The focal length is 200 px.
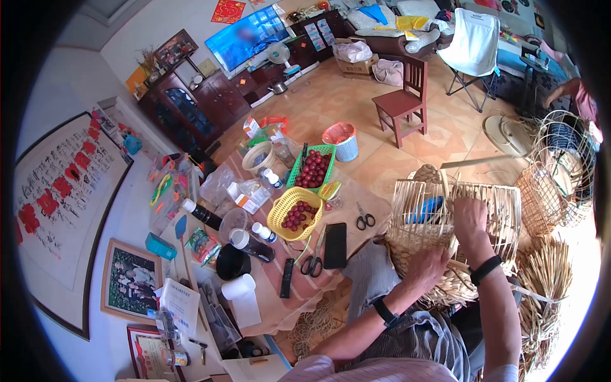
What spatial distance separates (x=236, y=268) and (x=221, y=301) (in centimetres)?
20.3

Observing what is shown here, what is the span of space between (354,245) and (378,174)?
752 millimetres

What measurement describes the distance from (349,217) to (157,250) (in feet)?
3.147

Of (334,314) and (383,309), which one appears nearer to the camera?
(383,309)

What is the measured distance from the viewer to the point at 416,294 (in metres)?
0.330

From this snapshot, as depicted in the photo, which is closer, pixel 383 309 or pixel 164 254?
pixel 383 309

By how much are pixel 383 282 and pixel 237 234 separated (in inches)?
18.29

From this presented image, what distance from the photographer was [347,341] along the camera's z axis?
313mm

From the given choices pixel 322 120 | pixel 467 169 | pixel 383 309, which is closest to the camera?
pixel 383 309

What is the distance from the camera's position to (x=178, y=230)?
0.942 metres

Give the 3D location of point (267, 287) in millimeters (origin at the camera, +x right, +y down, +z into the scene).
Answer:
(-160, 343, 657)

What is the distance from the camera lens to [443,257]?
348 mm

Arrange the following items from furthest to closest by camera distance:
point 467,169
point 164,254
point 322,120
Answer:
1. point 322,120
2. point 467,169
3. point 164,254

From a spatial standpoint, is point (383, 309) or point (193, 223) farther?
point (193, 223)

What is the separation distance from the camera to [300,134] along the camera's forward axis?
186.7 centimetres

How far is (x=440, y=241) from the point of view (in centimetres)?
40.1

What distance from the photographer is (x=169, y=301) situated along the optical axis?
1.964ft

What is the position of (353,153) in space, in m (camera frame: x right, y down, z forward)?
(0.314, -0.306, 1.363)

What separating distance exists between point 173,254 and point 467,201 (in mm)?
1229

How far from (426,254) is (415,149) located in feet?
3.570

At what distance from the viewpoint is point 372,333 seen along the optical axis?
316 millimetres

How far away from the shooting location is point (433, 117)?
1.170 meters

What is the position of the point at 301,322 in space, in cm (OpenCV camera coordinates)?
(-4.6, 69.7, 90.9)
